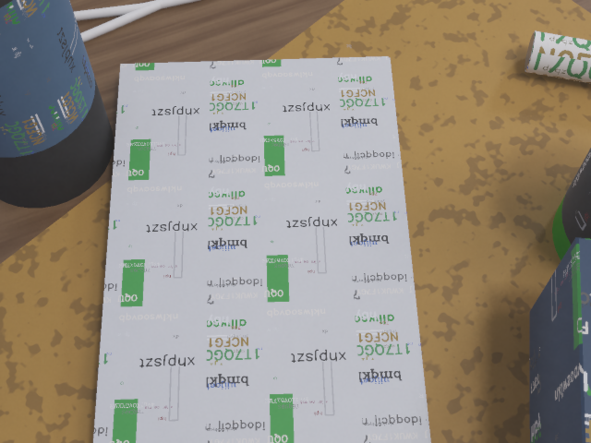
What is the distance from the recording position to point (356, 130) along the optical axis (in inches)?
14.62

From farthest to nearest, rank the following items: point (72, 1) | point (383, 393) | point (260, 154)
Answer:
point (72, 1)
point (260, 154)
point (383, 393)

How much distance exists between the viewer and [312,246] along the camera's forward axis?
34.6 cm

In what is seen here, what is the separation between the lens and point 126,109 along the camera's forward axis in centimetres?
37.6

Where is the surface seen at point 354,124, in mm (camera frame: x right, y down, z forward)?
(25, -41, 373)

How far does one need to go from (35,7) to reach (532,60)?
214mm

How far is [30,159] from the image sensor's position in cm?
33.6

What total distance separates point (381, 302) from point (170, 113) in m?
0.122

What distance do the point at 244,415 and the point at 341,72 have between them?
15.6 cm

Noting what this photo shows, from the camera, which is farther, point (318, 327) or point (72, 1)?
point (72, 1)

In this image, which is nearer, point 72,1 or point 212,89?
point 212,89

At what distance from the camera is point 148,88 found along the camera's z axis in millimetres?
382

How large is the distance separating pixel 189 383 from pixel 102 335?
38mm

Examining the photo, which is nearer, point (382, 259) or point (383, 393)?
point (383, 393)

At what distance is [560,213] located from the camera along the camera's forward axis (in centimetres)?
35.1

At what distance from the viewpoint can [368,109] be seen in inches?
14.82

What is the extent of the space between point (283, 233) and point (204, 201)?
0.115 ft

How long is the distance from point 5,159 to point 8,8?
0.078m

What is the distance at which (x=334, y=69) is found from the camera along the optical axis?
1.267 feet

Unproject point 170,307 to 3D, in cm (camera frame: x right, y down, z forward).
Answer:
(-4.7, 3.3, 33.4)

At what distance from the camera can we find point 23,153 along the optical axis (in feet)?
1.089

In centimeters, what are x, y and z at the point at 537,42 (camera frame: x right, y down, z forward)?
(10.6, -7.8, 38.6)

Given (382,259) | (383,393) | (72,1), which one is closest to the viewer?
(383,393)
